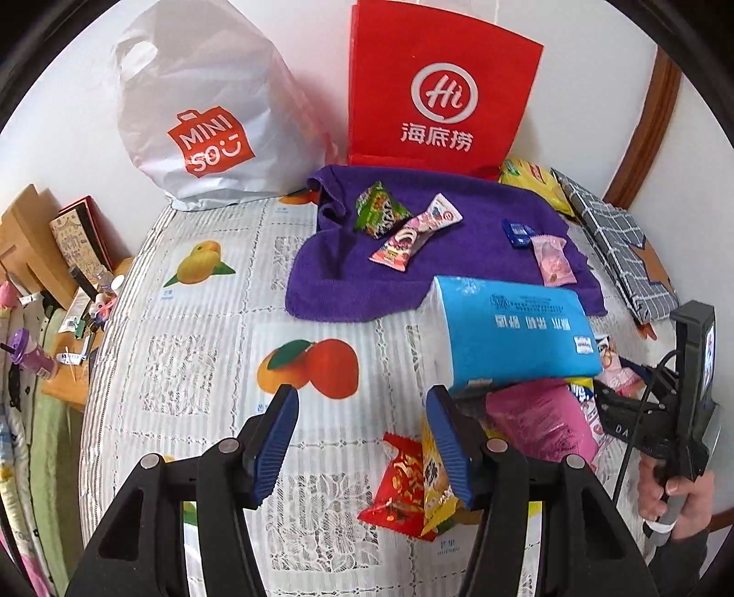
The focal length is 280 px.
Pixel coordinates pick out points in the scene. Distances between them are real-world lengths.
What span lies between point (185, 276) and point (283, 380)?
0.557 ft

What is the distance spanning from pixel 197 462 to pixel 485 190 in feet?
1.437

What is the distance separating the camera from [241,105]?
0.209 m

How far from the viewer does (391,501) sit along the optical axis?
0.150 metres

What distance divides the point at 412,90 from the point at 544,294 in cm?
27.0

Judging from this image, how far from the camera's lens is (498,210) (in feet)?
1.179

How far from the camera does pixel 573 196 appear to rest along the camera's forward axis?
0.362m

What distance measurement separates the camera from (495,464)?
0.066 m

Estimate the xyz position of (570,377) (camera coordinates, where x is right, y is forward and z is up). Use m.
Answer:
(0.161, 0.172, -0.045)

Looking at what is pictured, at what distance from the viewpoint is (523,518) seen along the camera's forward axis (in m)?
0.046

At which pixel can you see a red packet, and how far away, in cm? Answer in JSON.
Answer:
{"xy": [399, 481], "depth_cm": 15.8}

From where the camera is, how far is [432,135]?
300mm

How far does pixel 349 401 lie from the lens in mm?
210

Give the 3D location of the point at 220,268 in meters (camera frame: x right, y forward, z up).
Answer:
(-0.151, 0.271, 0.054)

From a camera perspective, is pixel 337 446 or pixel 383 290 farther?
pixel 383 290

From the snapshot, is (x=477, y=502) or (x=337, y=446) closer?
(x=477, y=502)

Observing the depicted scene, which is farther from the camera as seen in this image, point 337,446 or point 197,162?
point 197,162

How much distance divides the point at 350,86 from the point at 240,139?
0.143m
